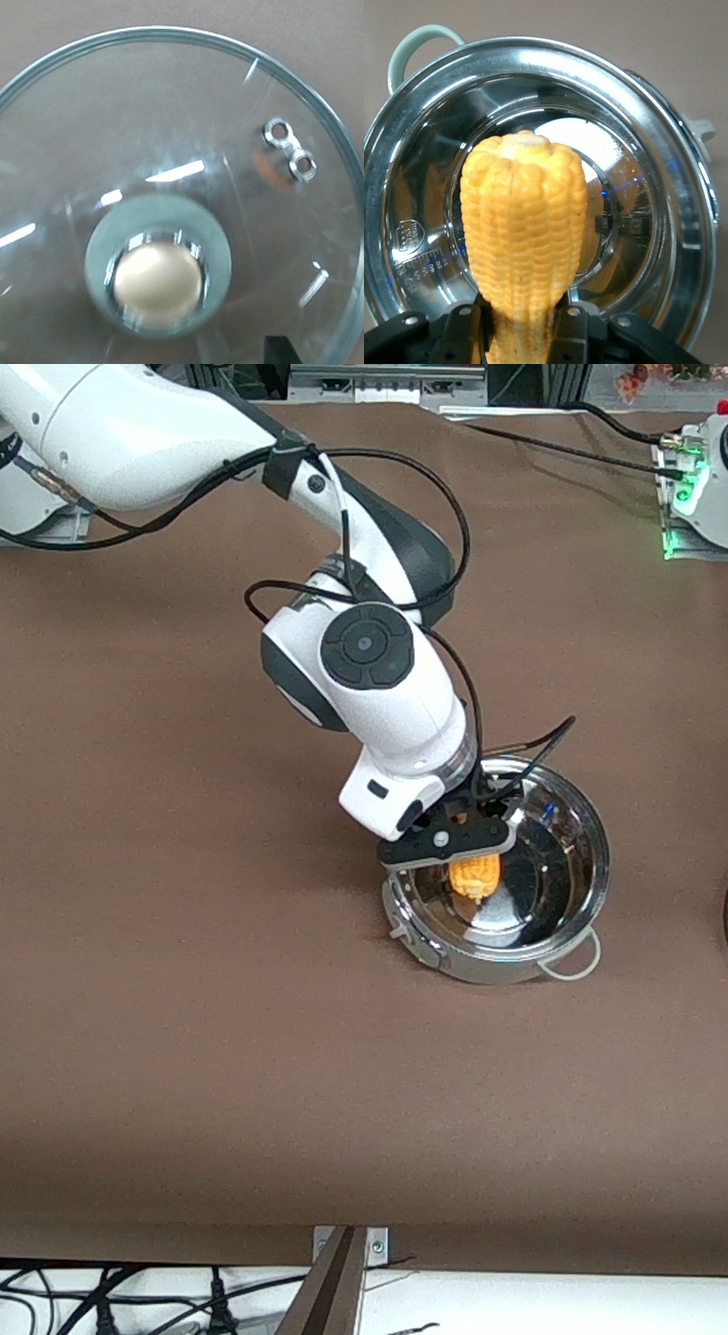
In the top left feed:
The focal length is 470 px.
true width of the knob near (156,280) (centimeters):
3.9
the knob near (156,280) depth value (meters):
0.205
